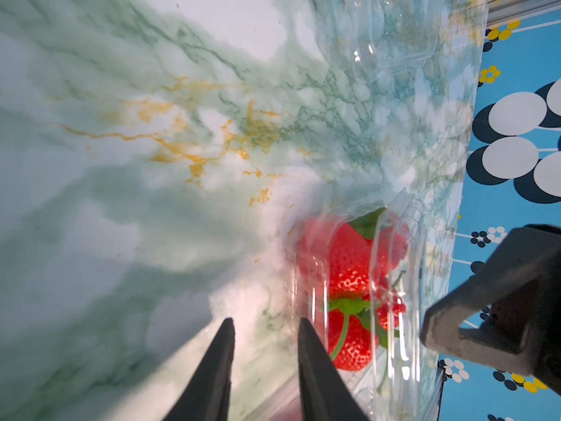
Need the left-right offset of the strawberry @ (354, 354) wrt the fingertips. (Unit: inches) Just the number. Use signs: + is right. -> 1.9
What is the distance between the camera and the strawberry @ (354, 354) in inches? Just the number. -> 4.8
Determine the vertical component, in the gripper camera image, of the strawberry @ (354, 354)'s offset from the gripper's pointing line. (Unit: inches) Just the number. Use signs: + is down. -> 1.4
